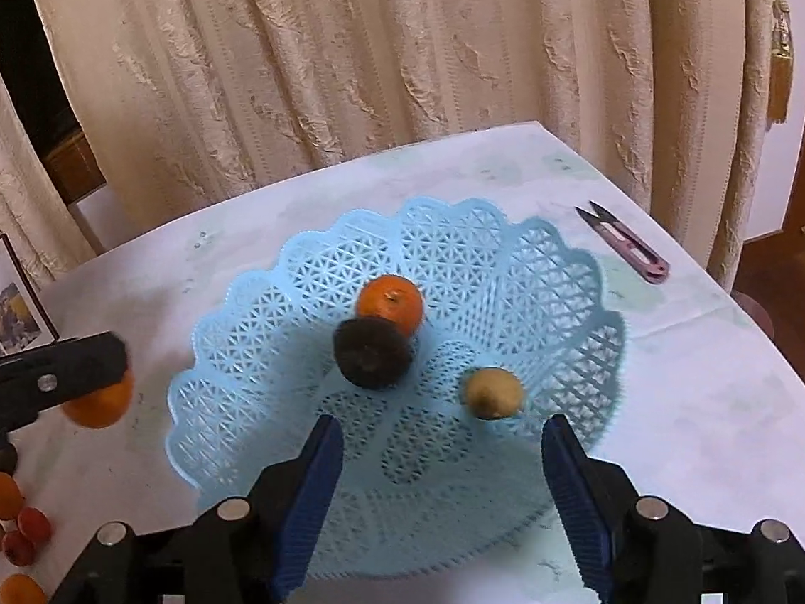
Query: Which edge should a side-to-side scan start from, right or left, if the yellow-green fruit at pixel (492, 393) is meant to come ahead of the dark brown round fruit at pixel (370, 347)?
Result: Right
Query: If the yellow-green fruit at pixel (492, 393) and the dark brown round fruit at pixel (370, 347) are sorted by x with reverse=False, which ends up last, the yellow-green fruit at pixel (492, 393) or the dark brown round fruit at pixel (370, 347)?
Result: The yellow-green fruit
